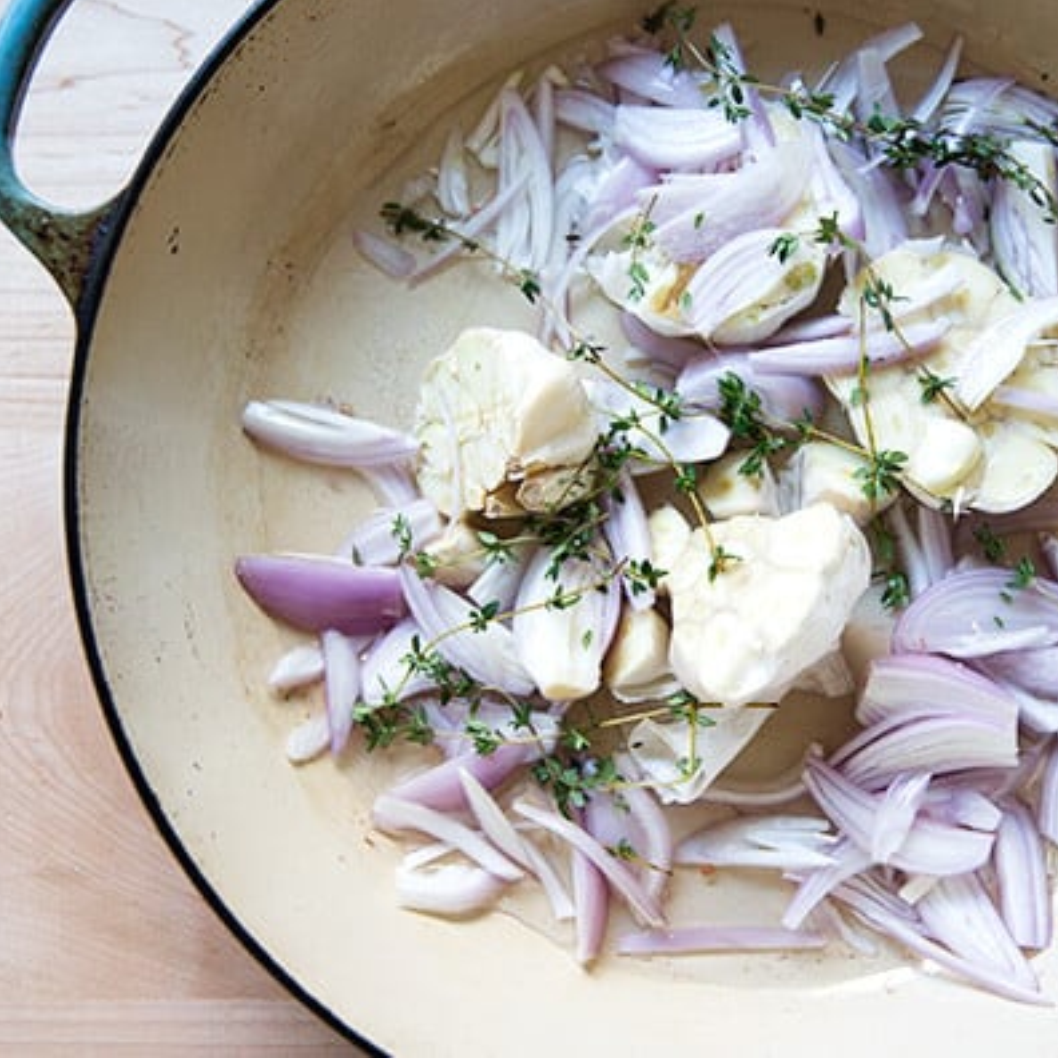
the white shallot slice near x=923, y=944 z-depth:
51.4cm
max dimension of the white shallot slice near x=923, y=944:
5.5cm
